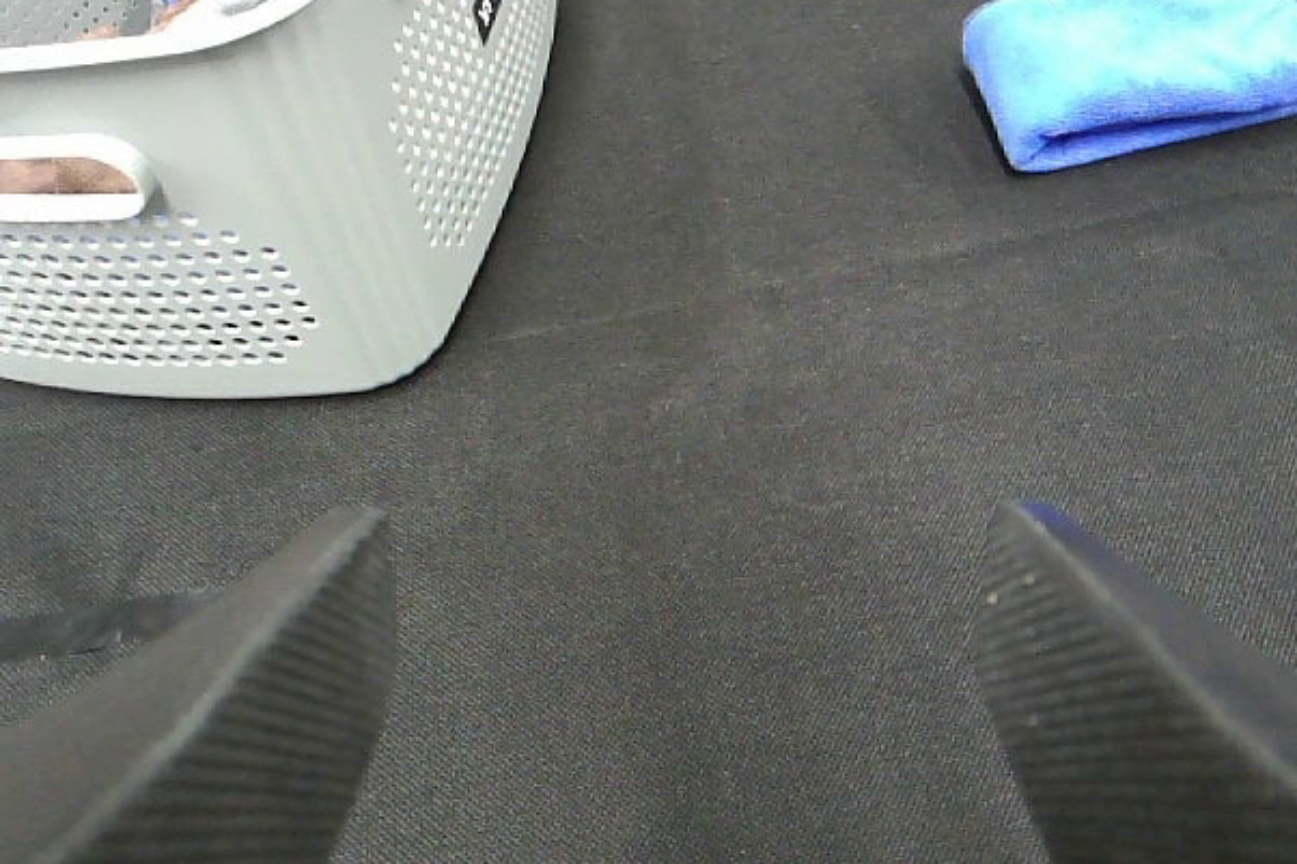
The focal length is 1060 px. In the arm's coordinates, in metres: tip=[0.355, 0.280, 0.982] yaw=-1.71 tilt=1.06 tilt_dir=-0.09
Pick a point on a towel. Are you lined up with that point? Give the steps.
Towel: at (1099, 70)
Going straight down, the gripper lands: below the image
Offset right in the image ≈ 0.178 m
Offset up in the image ≈ 0.343 m
Image right, in the arm's axes = (cos(yaw), sin(yaw)) = (cos(-1.71), sin(-1.71)) = (-0.139, -0.990)
Image up, in the arm's axes = (-sin(yaw), cos(yaw)) = (0.990, -0.139)
Move = offset right * image right + offset up * image up = 0.178 * (-0.139, -0.990) + 0.343 * (0.990, -0.139) = (0.315, -0.224) m
Goal = tip + move = (0.355, 0.280) + (0.315, -0.224) = (0.670, 0.056) m
Length of the move = sqrt(0.315^2 + (-0.224)^2) = 0.387 m
Lined up (within 0.02 m)? 0.387 >= 0.02, so no
